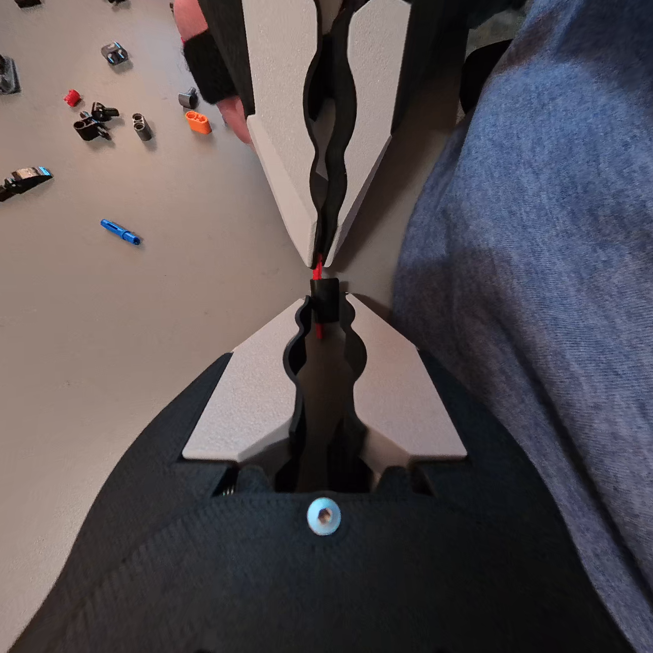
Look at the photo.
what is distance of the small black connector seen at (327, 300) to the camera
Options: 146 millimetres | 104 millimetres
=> 146 millimetres
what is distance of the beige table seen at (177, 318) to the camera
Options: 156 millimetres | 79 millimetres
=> 156 millimetres
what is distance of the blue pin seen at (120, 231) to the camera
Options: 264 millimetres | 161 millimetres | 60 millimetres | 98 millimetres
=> 161 millimetres
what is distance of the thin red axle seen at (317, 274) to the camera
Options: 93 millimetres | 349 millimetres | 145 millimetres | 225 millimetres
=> 145 millimetres
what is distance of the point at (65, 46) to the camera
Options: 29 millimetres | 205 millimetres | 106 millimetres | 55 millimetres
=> 205 millimetres
